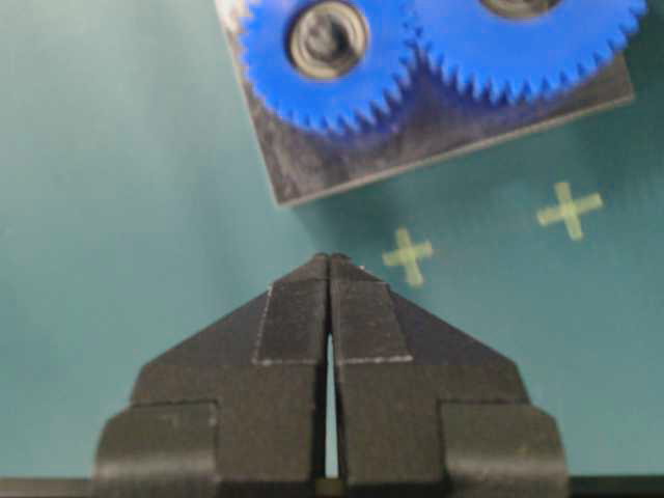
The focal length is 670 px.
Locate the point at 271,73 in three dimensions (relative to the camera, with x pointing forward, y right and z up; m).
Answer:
(0.235, -0.020, 0.065)

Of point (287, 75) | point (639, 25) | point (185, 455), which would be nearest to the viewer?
point (185, 455)

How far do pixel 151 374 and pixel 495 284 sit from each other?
22.3 cm

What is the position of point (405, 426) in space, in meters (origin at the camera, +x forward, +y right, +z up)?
(0.080, 0.009, -0.020)

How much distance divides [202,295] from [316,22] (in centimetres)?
14.1

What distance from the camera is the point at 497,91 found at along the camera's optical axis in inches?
8.87

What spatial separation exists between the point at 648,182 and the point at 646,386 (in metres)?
0.09

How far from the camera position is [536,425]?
0.08 m

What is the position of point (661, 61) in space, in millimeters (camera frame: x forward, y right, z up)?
(273, 135, 80)

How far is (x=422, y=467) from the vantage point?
0.08m

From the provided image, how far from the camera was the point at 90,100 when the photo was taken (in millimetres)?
315

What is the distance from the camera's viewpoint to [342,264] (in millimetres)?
143

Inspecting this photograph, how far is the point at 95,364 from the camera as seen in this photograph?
324mm

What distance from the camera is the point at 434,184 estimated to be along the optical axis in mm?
291

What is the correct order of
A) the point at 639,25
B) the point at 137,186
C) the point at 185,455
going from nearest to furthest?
the point at 185,455, the point at 639,25, the point at 137,186

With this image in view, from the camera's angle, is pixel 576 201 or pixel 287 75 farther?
pixel 576 201

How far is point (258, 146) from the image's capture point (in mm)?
303

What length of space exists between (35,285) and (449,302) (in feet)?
0.65

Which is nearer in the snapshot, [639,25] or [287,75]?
[287,75]

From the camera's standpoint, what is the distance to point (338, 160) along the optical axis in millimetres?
276

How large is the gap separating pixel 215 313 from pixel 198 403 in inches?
9.17

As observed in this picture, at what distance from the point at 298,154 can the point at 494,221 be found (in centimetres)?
8.8

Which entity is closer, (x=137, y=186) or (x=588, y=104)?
(x=588, y=104)
